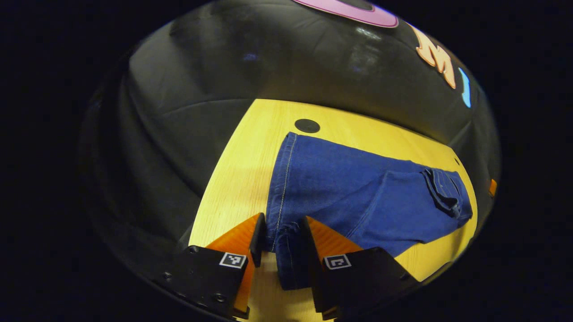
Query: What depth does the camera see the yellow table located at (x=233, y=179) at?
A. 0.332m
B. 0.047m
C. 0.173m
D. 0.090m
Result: C
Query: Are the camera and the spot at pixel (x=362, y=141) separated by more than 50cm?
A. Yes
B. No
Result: B
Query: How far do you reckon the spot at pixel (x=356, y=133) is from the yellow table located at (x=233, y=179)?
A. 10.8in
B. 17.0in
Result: A
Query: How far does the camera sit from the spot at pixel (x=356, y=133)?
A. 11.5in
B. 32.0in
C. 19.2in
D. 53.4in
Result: A
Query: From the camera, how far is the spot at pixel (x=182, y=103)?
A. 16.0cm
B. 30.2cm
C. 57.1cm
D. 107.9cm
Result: B
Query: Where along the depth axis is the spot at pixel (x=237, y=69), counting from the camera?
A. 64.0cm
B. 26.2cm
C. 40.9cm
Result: B
